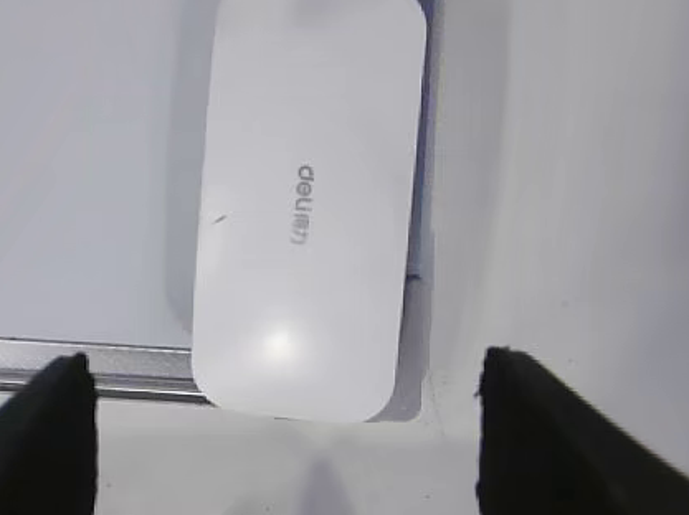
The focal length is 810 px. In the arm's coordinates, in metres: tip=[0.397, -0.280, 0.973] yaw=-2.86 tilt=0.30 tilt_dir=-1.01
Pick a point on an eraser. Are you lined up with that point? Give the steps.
Eraser: at (304, 180)
Going straight down, the gripper lands at: (309, 267)
Gap right in the picture: about -0.002 m
Gap up in the picture: about 0.025 m
Picture right, in the arm's axes = (cos(yaw), sin(yaw)) = (cos(-2.86), sin(-2.86)) = (-0.961, -0.278)
Picture up, in the arm's axes = (-sin(yaw), cos(yaw)) = (0.278, -0.961)
Move = gap right * picture right + gap up * picture up = -0.002 * (-0.961, -0.278) + 0.025 * (0.278, -0.961) = (0.009, -0.023) m
New position = tip + move = (0.397, -0.280) + (0.009, -0.023) = (0.406, -0.303) m
Distance to move = sqrt(0.009^2 + (-0.023)^2) = 0.025 m
Lined up (within 0.02 m)? 0.025 >= 0.02, so no
